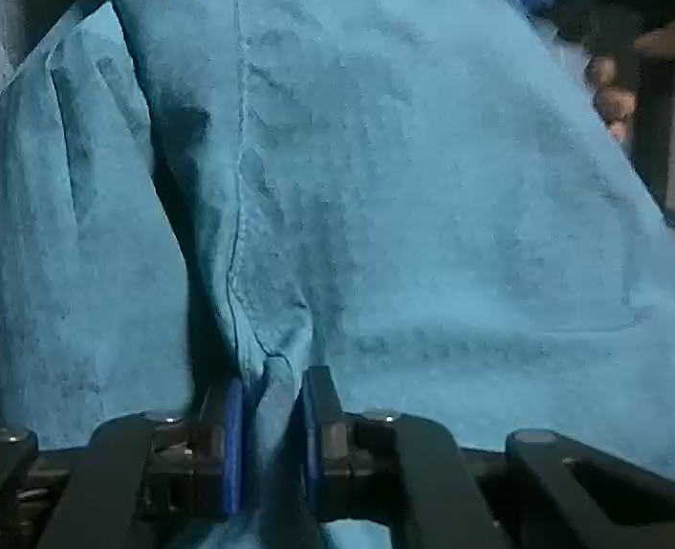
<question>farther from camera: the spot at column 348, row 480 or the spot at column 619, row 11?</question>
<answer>the spot at column 619, row 11</answer>
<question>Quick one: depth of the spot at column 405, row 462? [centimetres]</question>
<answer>around 9.4 cm</answer>
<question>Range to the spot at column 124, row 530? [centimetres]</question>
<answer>around 7.2 cm</answer>
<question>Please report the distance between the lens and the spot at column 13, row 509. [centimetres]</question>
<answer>around 8.0 cm</answer>
